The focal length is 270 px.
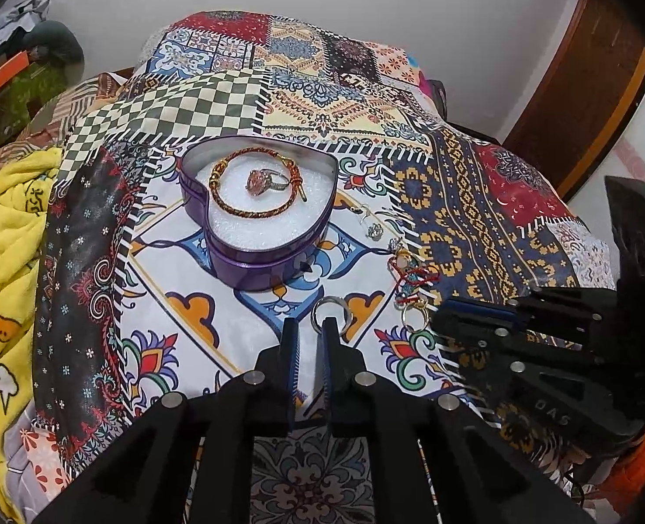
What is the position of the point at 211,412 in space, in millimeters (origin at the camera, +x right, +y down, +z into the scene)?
(-31, 44, 64)

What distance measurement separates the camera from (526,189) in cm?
24.8

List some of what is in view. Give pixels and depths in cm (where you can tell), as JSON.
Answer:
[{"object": "small gold ring", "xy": [403, 316]}, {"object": "wooden door", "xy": [597, 87]}, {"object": "yellow blanket", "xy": [2, 240]}, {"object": "purple heart-shaped tin", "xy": [265, 270], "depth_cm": 12.8}, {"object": "silver ring", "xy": [332, 300]}, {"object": "braided gold-red bracelet", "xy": [243, 211]}]

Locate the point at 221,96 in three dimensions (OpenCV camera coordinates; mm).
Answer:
(-94, -155, 204)

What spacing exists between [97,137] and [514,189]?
0.49 m

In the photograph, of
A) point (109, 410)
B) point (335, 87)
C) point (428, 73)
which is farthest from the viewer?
point (428, 73)

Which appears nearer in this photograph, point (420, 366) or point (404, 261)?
point (420, 366)

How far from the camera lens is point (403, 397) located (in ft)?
0.23

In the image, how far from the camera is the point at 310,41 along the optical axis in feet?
1.64

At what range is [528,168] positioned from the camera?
0.928 ft

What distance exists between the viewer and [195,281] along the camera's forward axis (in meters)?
0.13

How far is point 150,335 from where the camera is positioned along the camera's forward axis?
11.4cm

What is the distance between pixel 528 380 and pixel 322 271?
0.12m

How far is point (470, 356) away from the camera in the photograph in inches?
5.79

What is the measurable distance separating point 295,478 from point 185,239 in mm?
140

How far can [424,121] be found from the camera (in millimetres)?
302

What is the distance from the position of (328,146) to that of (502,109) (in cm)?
217.2
